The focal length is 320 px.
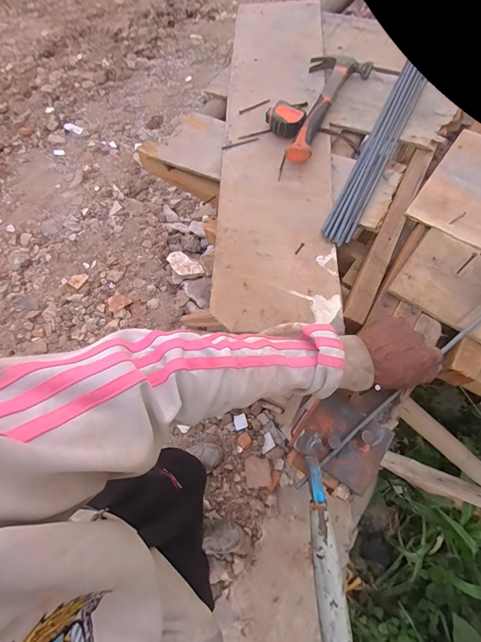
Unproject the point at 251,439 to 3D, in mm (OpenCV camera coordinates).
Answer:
(46, 495, 1339)

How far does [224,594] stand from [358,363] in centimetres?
123.0

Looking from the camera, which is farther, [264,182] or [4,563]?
[264,182]

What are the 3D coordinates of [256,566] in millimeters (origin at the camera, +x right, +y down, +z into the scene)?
(60, 914, 1196)

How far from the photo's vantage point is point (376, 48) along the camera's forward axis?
763 millimetres

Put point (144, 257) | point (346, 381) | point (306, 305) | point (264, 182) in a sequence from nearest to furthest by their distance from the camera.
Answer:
point (346, 381) → point (306, 305) → point (264, 182) → point (144, 257)

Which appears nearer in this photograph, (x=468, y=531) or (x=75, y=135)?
(x=468, y=531)

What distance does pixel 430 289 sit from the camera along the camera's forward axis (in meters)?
0.49

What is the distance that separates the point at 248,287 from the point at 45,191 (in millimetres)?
2087

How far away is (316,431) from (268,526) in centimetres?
105.3

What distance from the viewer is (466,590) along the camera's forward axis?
1.09 meters

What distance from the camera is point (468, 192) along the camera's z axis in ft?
1.86

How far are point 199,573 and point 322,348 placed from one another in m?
0.69

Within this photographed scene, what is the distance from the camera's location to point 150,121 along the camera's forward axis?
2308mm

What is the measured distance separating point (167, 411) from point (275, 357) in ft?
0.41

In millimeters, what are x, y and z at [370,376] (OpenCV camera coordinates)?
(152, 64, 373)

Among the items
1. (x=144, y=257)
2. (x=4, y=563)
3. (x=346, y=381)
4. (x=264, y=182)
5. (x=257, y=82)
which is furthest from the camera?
(x=144, y=257)

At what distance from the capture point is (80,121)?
7.603 feet

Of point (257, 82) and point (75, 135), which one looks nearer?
point (257, 82)

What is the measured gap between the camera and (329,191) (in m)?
0.58

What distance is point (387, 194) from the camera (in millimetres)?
576

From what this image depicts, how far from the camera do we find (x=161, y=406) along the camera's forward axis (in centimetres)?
27.6

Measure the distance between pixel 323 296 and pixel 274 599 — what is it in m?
1.23
